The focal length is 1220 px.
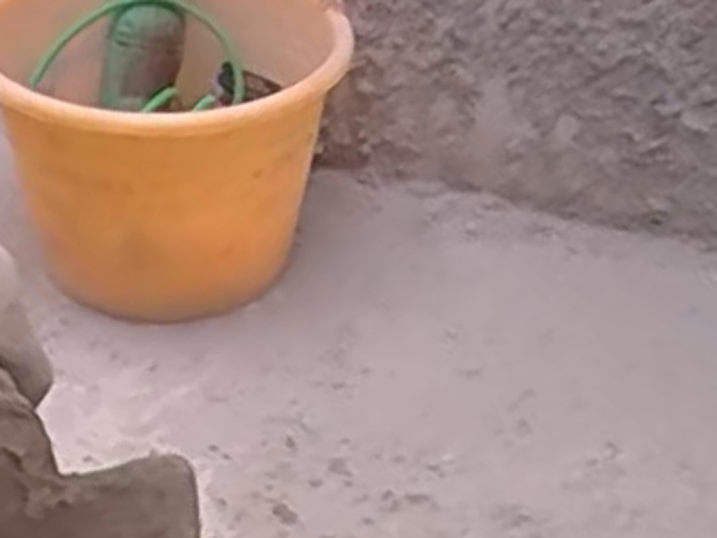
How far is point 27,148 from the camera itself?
873 millimetres

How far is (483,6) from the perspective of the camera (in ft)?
3.141

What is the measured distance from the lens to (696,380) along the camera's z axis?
2.916 ft

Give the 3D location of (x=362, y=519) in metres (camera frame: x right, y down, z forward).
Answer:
(0.001, 0.161, 0.777)

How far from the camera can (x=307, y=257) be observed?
105.4 cm

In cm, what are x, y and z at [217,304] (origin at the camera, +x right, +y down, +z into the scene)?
(-11.0, 2.8, 93.6)

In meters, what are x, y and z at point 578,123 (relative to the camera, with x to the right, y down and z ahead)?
(0.175, -0.116, 0.990)

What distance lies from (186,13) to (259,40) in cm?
6.2

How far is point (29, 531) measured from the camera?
501mm

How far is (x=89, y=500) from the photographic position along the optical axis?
1.665ft

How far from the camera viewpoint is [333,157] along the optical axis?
42.98 inches

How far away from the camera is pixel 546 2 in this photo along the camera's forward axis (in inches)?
36.80

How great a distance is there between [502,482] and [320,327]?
222 mm

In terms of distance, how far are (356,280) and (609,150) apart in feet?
0.753

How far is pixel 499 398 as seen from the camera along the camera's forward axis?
88.0cm
